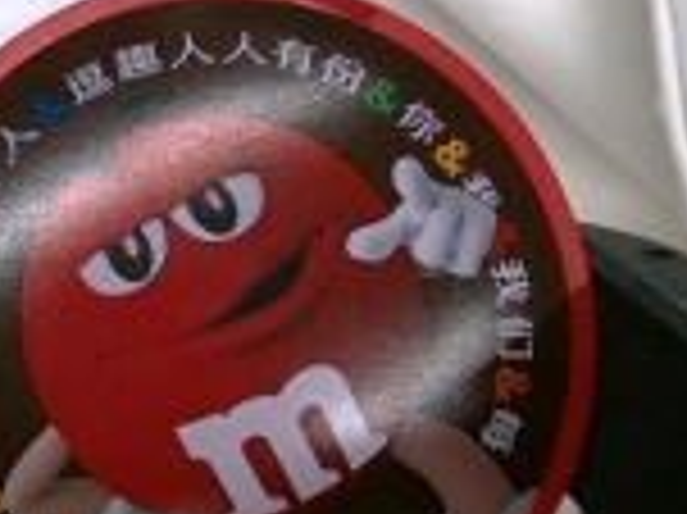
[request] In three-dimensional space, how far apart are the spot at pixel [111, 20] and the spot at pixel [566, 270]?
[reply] 0.047 m
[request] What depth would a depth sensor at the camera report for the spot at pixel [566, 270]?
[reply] 0.095 m
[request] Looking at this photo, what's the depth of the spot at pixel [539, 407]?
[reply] 0.093 m
